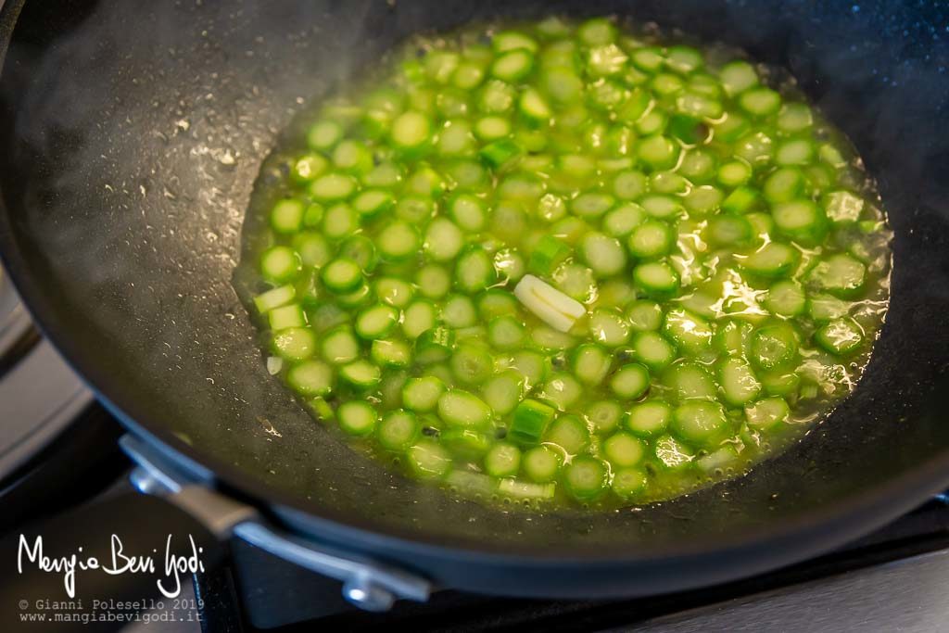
Can you estimate how wide the green vegetable pile actually is? 175 mm
Estimate the distance between the camera and the green vegetable pile. 354 mm
